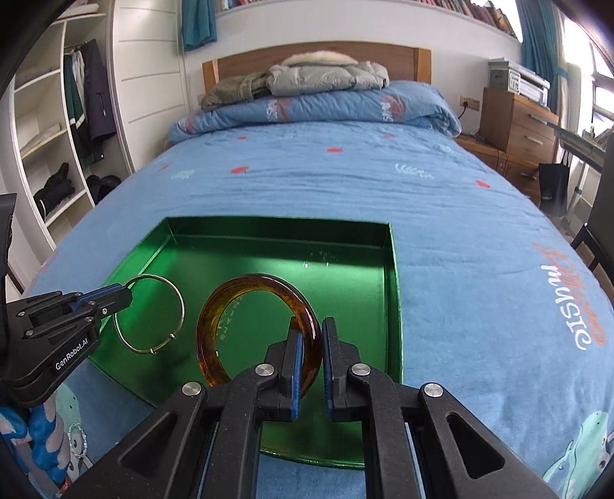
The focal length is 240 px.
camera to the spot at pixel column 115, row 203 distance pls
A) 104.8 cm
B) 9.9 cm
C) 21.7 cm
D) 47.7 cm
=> D)
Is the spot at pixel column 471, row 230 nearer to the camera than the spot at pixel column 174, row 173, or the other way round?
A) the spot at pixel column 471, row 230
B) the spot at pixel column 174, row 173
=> A)
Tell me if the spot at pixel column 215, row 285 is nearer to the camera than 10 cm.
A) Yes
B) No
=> B)
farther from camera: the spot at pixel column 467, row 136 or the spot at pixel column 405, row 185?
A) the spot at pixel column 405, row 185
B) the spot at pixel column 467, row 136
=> B)
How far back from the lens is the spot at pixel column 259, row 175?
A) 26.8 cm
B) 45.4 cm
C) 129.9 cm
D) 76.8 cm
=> B)
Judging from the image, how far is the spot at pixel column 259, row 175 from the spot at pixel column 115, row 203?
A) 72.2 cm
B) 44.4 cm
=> B)
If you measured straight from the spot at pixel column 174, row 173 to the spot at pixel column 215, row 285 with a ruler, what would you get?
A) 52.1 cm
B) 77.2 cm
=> A)
